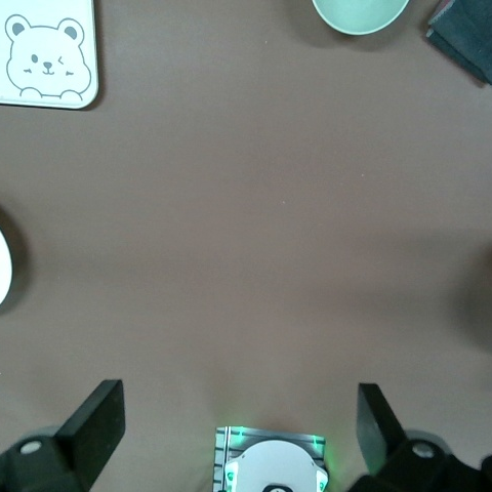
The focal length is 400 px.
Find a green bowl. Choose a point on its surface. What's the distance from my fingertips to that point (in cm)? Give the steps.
Where the fingertips would meet: pixel (243, 392), depth ≈ 16.4 cm
Green bowl: pixel (355, 17), depth ≈ 48.6 cm
Ahead = object depth - fingertip depth = 48.6 - 16.4 = 32.2 cm
Right of the fingertips ≈ 11.6 cm
Down from the fingertips ≈ -34.4 cm
Straight-line distance = sqrt(ahead^2 + right^2 + down^2) = sqrt(32.2^2 + 11.6^2 + (-34.4)^2) = 48.5 cm
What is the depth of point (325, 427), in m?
0.684
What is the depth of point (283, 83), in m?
0.525
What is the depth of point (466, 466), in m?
0.107
